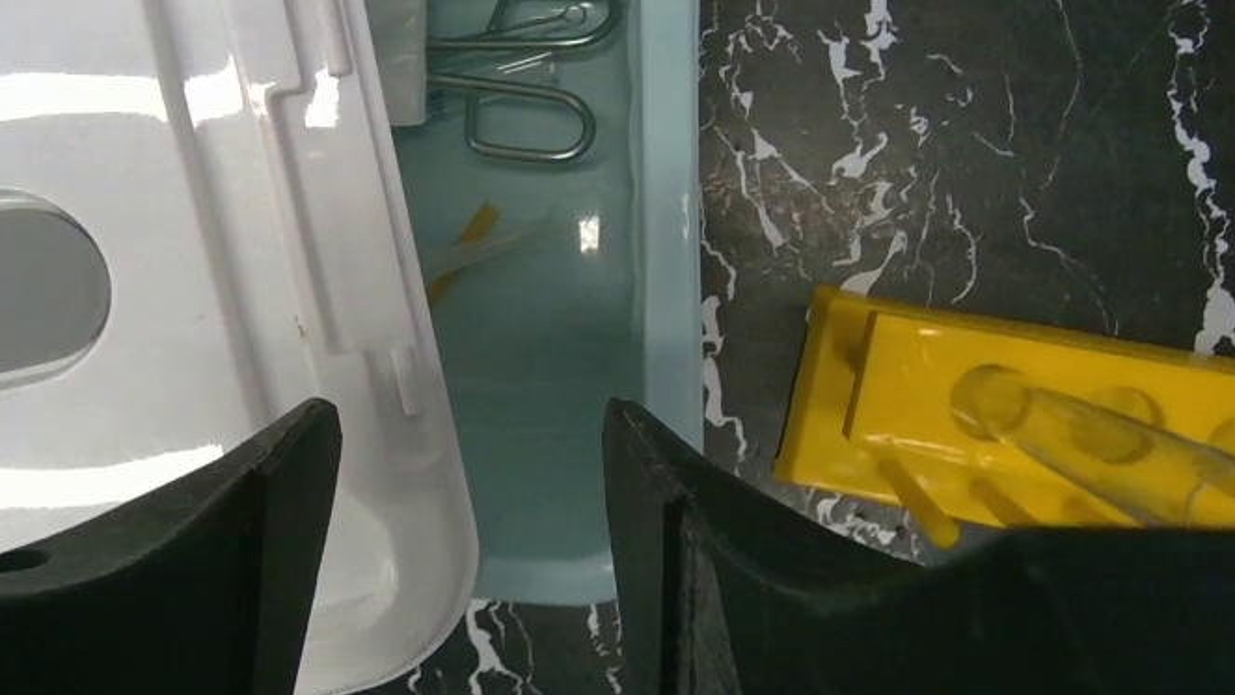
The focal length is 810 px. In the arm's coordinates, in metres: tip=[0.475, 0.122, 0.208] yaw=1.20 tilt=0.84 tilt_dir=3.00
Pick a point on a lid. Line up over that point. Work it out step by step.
Lid: pixel (64, 243)
Going straight down, the gripper lands at: (594, 335)
Offset right in the image ≈ -0.078 m
Offset up in the image ≈ 0.033 m
Image right, in the arm's axes = (cos(yaw), sin(yaw)) = (cos(1.20), sin(1.20)) = (0.362, 0.932)
Image up, in the arm's axes = (-sin(yaw), cos(yaw)) = (-0.932, 0.362)
Move = offset right · image right + offset up · image up = -0.078 · (0.362, 0.932) + 0.033 · (-0.932, 0.362) = (-0.059, -0.061) m
Goal = tip + move = (0.475, 0.122) + (-0.059, -0.061) = (0.416, 0.061) m
Length of the move = √((-0.059)² + (-0.061)²) = 0.085 m
Lined up before moving (within 0.02 m)? 0.085 ≥ 0.02, so no
